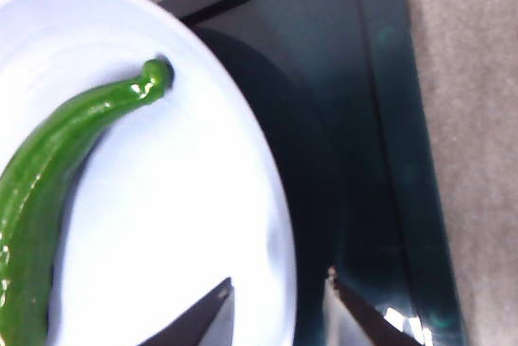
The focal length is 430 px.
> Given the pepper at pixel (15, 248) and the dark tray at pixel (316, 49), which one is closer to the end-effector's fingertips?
dark tray
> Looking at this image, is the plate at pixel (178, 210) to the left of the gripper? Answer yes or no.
Yes
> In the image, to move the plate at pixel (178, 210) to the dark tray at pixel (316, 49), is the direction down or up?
up
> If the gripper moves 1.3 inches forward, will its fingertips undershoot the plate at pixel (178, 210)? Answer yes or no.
Yes
